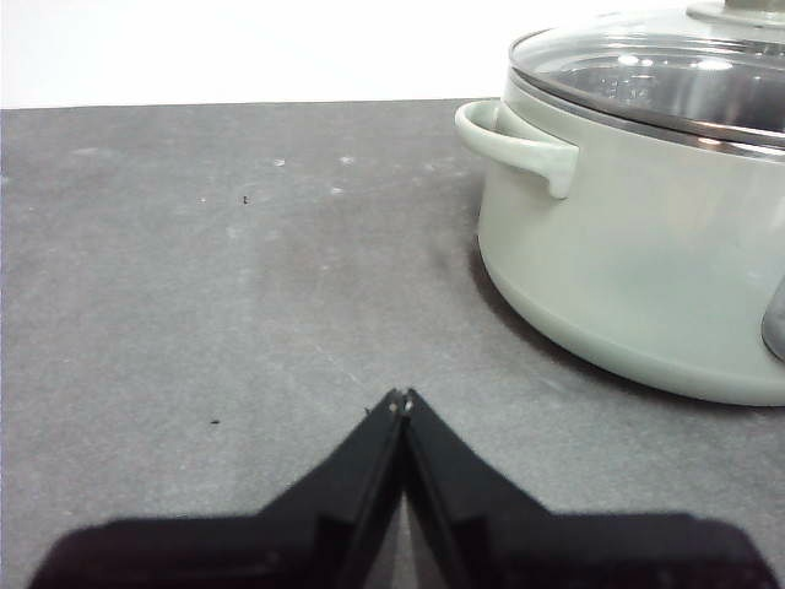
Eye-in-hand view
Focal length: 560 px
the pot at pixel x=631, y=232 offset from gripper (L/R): right 97 mm
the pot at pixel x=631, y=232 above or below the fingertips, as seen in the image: above
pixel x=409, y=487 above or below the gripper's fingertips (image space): below
